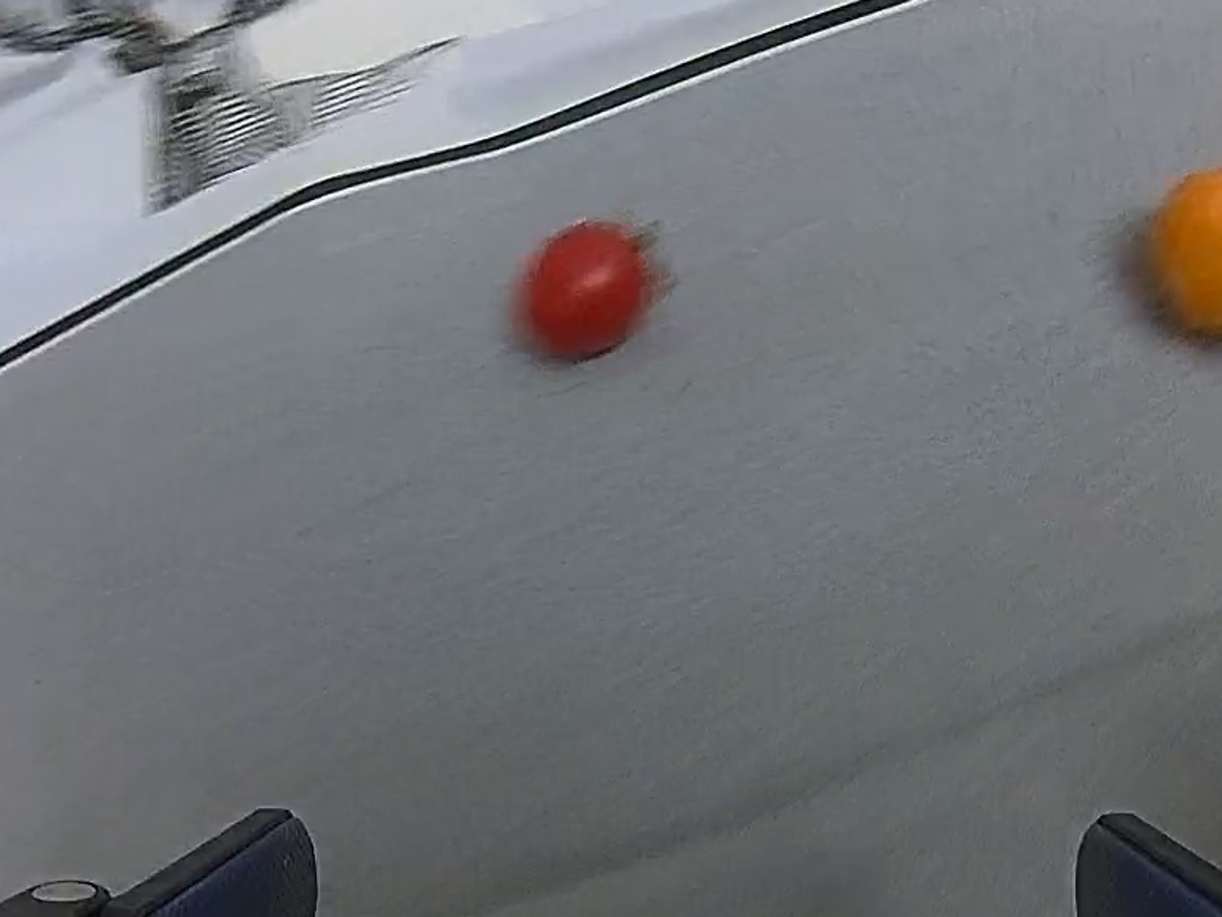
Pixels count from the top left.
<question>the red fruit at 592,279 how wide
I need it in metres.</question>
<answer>roughly 0.029 m</answer>
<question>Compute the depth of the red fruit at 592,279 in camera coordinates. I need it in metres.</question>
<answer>It's roughly 0.267 m from the lens.</answer>
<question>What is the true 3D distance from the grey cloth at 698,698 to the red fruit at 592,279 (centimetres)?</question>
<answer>Roughly 10.0 cm.</answer>
